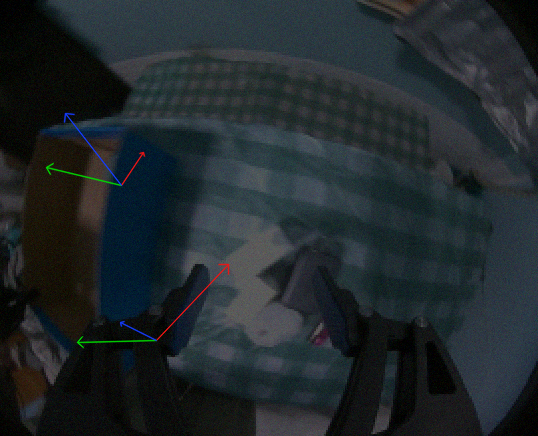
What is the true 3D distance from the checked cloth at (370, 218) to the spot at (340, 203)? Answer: approximately 0.043 m
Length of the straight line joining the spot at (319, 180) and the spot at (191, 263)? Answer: approximately 0.181 m
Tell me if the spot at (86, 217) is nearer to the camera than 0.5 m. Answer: yes
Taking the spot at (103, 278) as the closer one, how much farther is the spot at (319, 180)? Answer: approximately 0.085 m
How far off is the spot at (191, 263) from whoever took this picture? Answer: approximately 0.240 m
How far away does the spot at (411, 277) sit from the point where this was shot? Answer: approximately 0.214 m
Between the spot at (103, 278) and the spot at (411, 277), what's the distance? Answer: approximately 0.353 m
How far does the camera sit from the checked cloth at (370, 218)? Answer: approximately 0.223 m
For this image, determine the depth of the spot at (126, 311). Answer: approximately 0.185 m
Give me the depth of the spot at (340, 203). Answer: approximately 0.227 m
